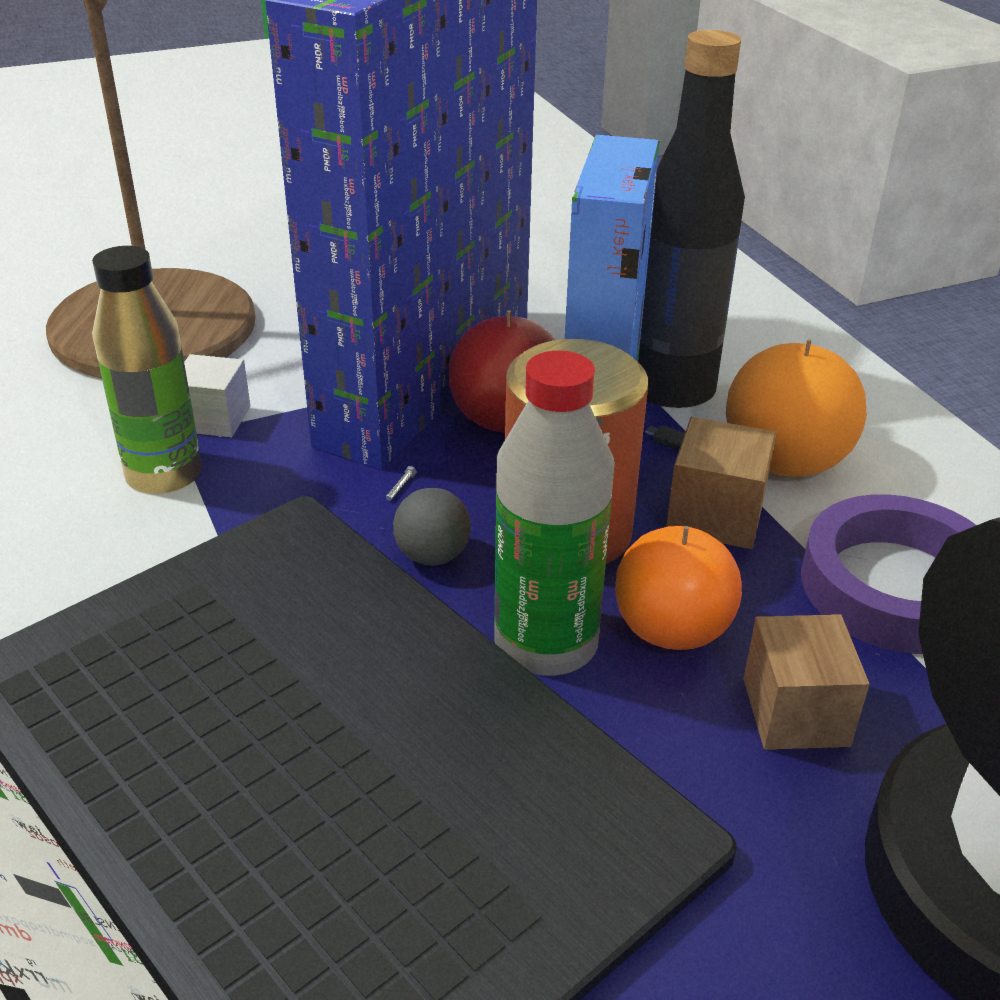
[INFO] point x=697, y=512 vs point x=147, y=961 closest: point x=147, y=961
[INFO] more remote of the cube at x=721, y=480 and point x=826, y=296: point x=826, y=296
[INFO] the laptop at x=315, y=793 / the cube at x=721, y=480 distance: 280 mm
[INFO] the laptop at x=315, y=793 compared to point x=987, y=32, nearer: the laptop at x=315, y=793
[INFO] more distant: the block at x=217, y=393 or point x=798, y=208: point x=798, y=208
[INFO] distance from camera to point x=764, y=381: 693 mm
